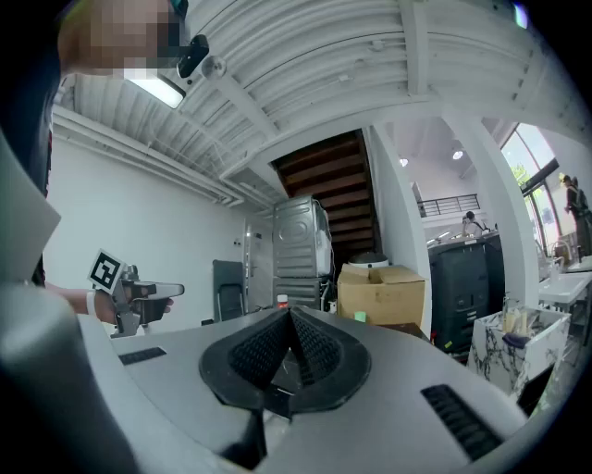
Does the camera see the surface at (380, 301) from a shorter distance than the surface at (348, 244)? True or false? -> True.
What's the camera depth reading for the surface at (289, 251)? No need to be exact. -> Roughly 5 ft.
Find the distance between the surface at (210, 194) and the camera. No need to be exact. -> Roughly 7 ft.
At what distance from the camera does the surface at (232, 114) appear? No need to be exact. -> Roughly 4 ft.
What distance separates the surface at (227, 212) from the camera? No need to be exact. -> Roughly 9 ft.
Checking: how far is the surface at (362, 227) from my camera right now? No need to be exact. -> Roughly 8 ft.
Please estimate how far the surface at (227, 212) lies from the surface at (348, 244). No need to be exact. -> Roughly 8 ft.
